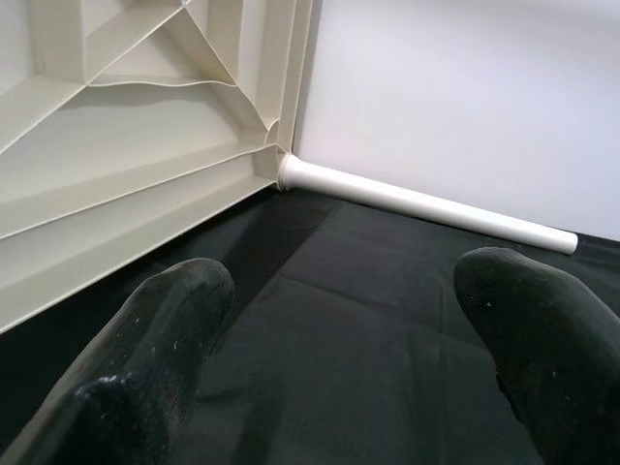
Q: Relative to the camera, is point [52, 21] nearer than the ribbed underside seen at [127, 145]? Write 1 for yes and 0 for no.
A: 1
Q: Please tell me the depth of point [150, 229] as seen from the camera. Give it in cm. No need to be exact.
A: 30 centimetres from the camera.
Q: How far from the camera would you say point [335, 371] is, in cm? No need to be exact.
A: Somewhere near 21 centimetres.
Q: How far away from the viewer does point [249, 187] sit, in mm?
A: Approximately 460 millimetres.
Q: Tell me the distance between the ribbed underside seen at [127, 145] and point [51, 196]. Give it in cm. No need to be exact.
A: approx 7 centimetres
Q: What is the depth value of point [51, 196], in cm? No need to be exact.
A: Its depth is about 22 centimetres.
